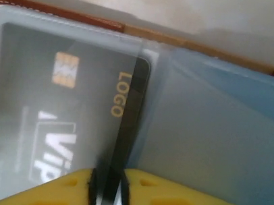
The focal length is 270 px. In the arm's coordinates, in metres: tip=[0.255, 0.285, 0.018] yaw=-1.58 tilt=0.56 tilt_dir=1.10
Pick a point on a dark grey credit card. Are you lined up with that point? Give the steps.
Dark grey credit card: pixel (67, 113)
Where the gripper would land: (112, 179)
Offset right in the picture ≈ -0.017 m
Offset up in the picture ≈ 0.023 m
Picture right, in the arm's axes = (cos(yaw), sin(yaw)) = (cos(-1.58), sin(-1.58)) = (-0.009, -1.000)
Picture up, in the arm's axes = (-sin(yaw), cos(yaw)) = (1.000, -0.009)
Move = offset right · picture right + offset up · picture up = -0.017 · (-0.009, -1.000) + 0.023 · (1.000, -0.009) = (0.023, 0.017) m
Target = tip + move = (0.255, 0.285) + (0.023, 0.017) = (0.278, 0.302) m
Distance to move = √(0.023² + 0.017²) = 0.029 m
Lined up (within 0.02 m)? 0.029 ≥ 0.02, so no
